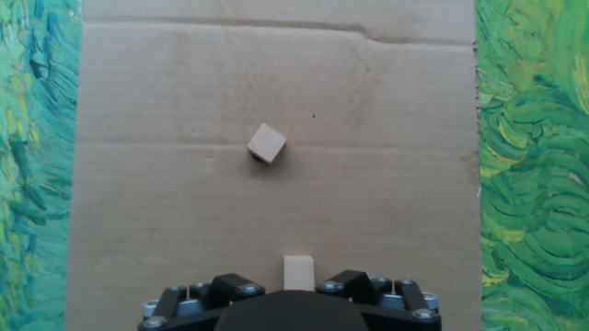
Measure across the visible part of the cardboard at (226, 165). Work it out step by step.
Real size ~ 27.3 cm
Endpoints: (75, 165), (463, 165)
Size in the image = 463 - 75 = 388 px
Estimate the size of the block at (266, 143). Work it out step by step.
Real size ~ 2.1 cm
Endpoints: (258, 156), (275, 130)
Size in the image = sqrt((275 - 258)**2 + (156 - 130)**2) = 31 px
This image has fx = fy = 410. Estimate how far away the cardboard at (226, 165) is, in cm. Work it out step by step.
Distance = focal length * real size / size in the image = 410 * 27.3 / 388 = 28.8 cm
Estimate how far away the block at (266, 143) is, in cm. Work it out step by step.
Distance = focal length * real size / size in the image = 410 * 2.1 / 31 = 27.8 cm
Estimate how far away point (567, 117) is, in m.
0.314
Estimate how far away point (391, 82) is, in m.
0.302
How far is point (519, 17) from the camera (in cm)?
31.7
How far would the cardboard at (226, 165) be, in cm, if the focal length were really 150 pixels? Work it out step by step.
Distance = focal length * real size / size in the image = 150 * 27.3 / 388 = 10.6 cm
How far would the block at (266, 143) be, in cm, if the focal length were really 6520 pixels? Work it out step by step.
Distance = focal length * real size / size in the image = 6520 * 2.1 / 31 = 441.7 cm
